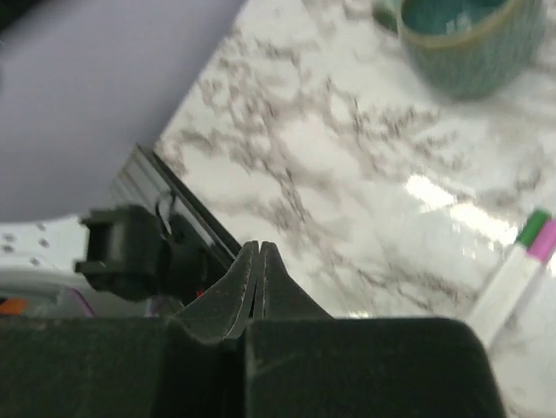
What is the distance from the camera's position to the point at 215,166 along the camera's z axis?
1.742 feet

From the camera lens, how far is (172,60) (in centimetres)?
61.8

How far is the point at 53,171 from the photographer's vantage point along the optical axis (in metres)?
0.605

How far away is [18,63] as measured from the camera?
50.4cm

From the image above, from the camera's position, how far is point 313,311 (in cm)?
8.3

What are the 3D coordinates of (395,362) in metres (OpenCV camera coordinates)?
(0.010, 0.013, 0.032)

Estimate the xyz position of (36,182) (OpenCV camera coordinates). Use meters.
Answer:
(-0.376, -0.042, 0.599)

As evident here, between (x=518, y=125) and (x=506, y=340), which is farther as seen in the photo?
(x=518, y=125)

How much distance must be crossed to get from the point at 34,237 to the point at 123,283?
0.301 feet

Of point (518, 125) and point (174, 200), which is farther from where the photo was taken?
point (174, 200)

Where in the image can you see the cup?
(468, 21)

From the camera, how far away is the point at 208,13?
24.05 inches

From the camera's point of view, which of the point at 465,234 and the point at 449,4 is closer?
the point at 465,234

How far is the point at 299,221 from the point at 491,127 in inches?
7.88

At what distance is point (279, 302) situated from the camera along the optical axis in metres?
0.088

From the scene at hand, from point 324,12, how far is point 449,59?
0.252 metres

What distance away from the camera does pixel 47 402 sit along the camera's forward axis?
30 mm

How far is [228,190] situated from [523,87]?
33.4 centimetres

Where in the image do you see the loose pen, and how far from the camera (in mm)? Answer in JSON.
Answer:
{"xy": [517, 270], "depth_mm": 278}
